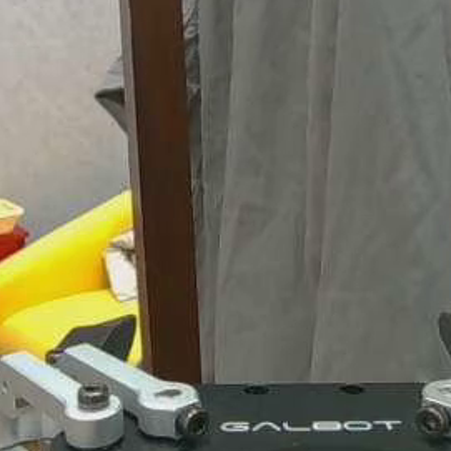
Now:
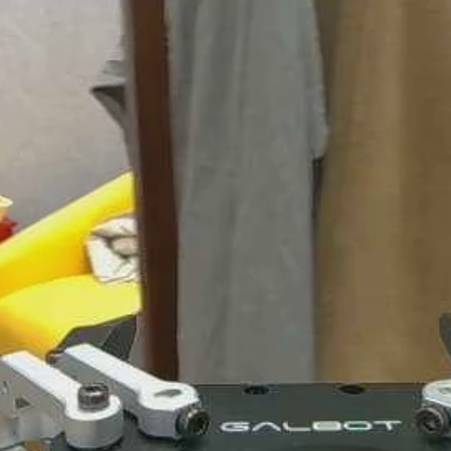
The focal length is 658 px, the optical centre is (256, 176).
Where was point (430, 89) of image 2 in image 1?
out of view
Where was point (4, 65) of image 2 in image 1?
[17, 61]
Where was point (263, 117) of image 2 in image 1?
[366, 126]
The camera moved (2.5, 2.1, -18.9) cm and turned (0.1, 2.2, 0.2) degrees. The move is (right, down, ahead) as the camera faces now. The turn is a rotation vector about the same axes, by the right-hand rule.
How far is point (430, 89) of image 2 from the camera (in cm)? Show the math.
Match in image 1: out of view, so can't triangulate
Depth by eye ≈ 44.4 cm
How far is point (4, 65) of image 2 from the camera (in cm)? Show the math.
Match in image 1: (17, 61)
Lens distortion: small
Corrected for the turn = (17, 61) rotated by (-0.1, -2.2, -0.2) degrees = (-12, 61)
Disparity in x = -12 - 4 = -16 px
Pixels from centre = -12 - 256 = -268 px
Depth = (focal length · move right - pixels from centre · move ahead) / disparity = (658 · 2.5 - (-268) · (-18.9)) / (-16) = (1645 - 5065.2) / (-16) = -3420.2 / (-16) = 213.8 cm
